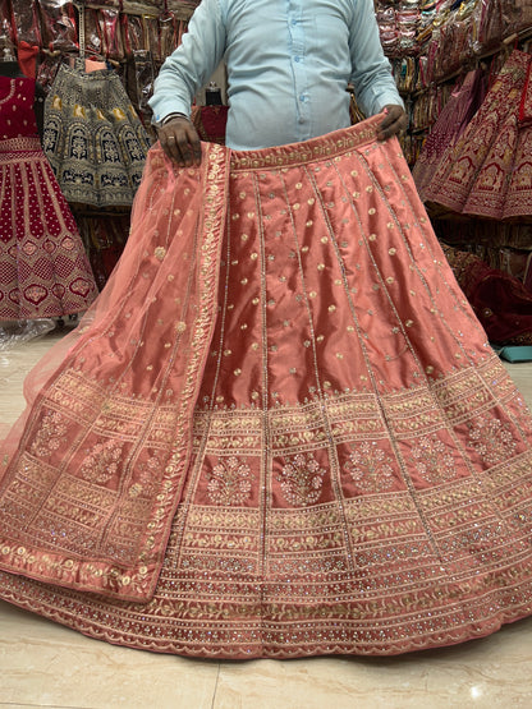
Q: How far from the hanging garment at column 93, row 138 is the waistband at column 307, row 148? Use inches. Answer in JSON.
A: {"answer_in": 117}
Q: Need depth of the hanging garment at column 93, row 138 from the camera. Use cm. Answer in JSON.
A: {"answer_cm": 490}
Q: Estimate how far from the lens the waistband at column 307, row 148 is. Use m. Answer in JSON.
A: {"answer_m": 2.26}
